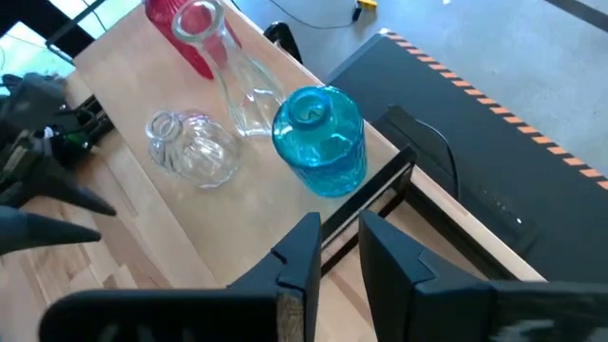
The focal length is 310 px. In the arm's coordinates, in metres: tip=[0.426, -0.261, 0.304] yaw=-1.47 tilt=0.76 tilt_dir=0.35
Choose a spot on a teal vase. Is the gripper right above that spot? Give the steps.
Teal vase: at (319, 141)
Spot straight below the gripper: (366, 261)
Offset right in the picture ≈ -0.020 m
Offset up in the picture ≈ 0.065 m
Picture right, in the arm's axes = (cos(yaw), sin(yaw)) = (cos(-1.47), sin(-1.47)) = (0.101, -0.995)
Picture up, in the arm's axes = (-sin(yaw), cos(yaw)) = (0.995, 0.101)
Move = offset right × picture right + offset up × picture up = -0.020 × (0.101, -0.995) + 0.065 × (0.995, 0.101) = (0.063, 0.026) m
Target = tip + move = (0.426, -0.261) + (0.063, 0.026) = (0.489, -0.235) m
Distance to move = √(0.063² + 0.026²) = 0.068 m
Lined up (within 0.02 m)? 0.068 ≥ 0.02, so no
